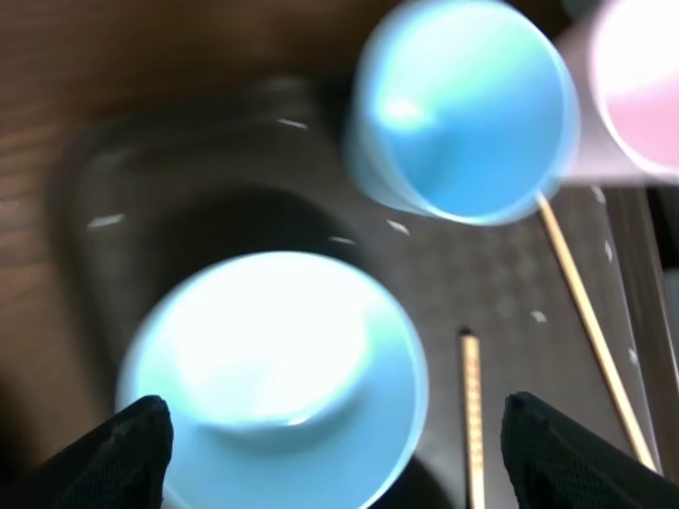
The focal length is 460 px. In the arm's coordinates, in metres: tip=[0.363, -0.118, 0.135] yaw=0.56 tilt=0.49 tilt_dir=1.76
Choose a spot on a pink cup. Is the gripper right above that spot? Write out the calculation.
Pink cup: at (662, 55)
Going straight down, the gripper lands at: (283, 322)
Gap right in the picture ≈ 0.135 m
Gap up in the picture ≈ 0.110 m
Picture right, in the arm's axes = (cos(yaw), sin(yaw)) = (cos(0.56), sin(0.56)) = (0.847, 0.531)
Picture up, in the arm's axes = (-sin(yaw), cos(yaw)) = (-0.531, 0.847)
Move = gap right · picture right + gap up · picture up = 0.135 · (0.847, 0.531) + 0.110 · (-0.531, 0.847) = (0.056, 0.165) m
Target = tip + move = (0.363, -0.118) + (0.056, 0.165) = (0.419, 0.047) m
Length of the move = √(0.056² + 0.165²) = 0.174 m
Lined up (within 0.02 m)? 0.174 ≥ 0.02, so no
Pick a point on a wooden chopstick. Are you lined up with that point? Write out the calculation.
Wooden chopstick: at (562, 249)
Going straight down, the gripper lands at: (283, 322)
Gap right in the picture ≈ 0.155 m
Gap up in the picture ≈ 0.038 m
Picture right, in the arm's axes = (cos(yaw), sin(yaw)) = (cos(0.56), sin(0.56)) = (0.847, 0.531)
Picture up, in the arm's axes = (-sin(yaw), cos(yaw)) = (-0.531, 0.847)
Move = gap right · picture right + gap up · picture up = 0.155 · (0.847, 0.531) + 0.038 · (-0.531, 0.847) = (0.111, 0.114) m
Target = tip + move = (0.363, -0.118) + (0.111, 0.114) = (0.474, -0.004) m
Length of the move = √(0.111² + 0.114²) = 0.159 m
Lined up (within 0.02 m)? 0.159 ≥ 0.02, so no
